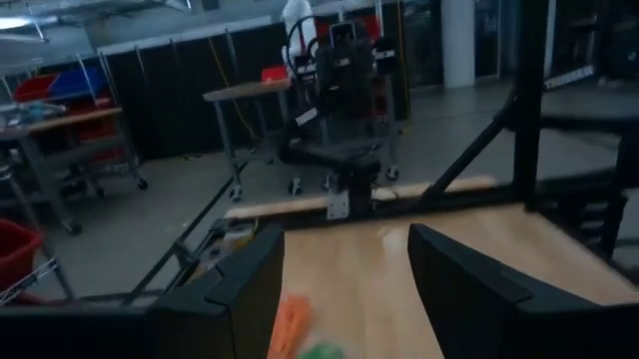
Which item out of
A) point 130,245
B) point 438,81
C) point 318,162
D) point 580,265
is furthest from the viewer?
point 438,81

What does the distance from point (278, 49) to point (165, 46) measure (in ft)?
4.82

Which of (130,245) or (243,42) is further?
(243,42)

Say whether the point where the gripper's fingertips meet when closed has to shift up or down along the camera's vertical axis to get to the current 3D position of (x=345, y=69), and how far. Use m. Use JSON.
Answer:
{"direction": "up", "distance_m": 0.214}

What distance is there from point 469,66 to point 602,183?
5.27 metres

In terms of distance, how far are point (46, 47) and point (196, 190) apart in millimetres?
3031

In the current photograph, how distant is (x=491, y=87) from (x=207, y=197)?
4928 mm

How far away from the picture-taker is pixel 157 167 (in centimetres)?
458.7

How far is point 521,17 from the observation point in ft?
1.93

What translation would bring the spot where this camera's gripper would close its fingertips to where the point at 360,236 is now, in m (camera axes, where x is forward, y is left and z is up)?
(0.589, -0.074, -0.098)

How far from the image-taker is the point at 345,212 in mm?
769

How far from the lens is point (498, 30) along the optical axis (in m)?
5.19

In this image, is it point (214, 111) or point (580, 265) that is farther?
point (214, 111)

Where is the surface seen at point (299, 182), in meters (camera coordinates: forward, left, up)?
(3.089, 0.218, -0.005)

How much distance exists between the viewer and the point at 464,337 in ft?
0.24

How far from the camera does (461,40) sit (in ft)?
16.82

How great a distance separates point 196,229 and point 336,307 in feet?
7.49

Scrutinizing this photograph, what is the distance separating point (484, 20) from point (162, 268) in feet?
18.68

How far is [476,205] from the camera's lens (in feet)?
2.40

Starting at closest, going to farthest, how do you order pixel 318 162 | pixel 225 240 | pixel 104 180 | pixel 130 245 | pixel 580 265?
pixel 580 265
pixel 225 240
pixel 318 162
pixel 130 245
pixel 104 180

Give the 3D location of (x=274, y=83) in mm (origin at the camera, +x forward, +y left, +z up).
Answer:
(2782, 412, 855)

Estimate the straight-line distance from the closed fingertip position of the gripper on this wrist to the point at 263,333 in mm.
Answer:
42

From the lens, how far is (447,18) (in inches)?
198.20

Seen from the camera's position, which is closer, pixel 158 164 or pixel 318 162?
pixel 318 162

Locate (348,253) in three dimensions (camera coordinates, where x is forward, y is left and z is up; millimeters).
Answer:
(643, -54, -142)

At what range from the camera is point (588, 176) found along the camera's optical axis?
0.74 meters

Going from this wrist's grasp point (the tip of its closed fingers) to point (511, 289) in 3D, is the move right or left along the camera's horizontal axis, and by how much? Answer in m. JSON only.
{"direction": "right", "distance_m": 0.028}
